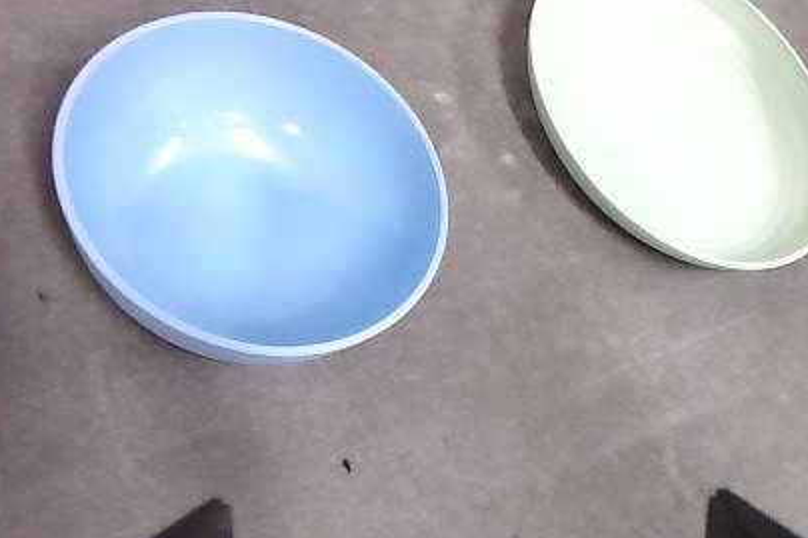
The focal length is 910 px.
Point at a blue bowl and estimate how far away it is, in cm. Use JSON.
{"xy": [251, 183], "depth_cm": 36.3}
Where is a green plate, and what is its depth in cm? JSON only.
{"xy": [683, 111], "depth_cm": 51.0}
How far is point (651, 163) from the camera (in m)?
0.482
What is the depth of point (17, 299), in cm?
31.7
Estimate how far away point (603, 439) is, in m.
0.401
